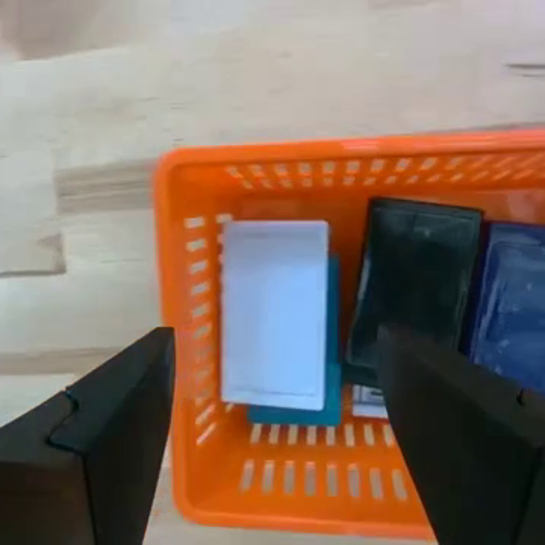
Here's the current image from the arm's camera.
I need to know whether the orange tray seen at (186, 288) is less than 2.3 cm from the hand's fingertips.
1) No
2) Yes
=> 1) No
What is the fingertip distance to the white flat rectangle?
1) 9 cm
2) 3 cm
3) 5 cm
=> 3) 5 cm
